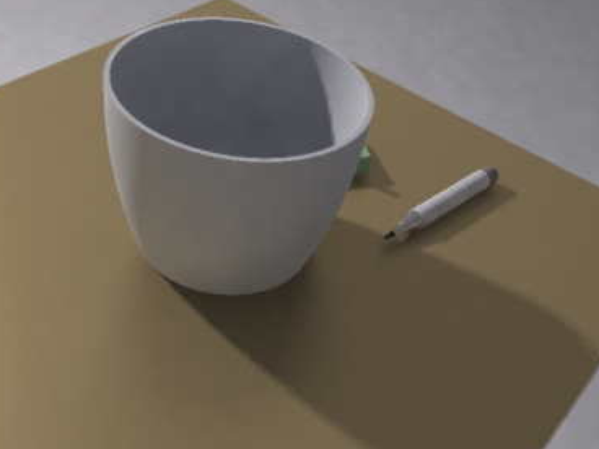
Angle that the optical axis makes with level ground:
39°
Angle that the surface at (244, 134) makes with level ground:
76°
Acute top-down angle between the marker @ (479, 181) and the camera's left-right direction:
46°
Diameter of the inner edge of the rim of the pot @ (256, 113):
0.167m
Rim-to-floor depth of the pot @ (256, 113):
0.124m
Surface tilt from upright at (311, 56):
1°
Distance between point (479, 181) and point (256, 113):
0.198m
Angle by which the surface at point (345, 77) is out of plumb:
2°
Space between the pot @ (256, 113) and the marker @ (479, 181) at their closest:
0.051m
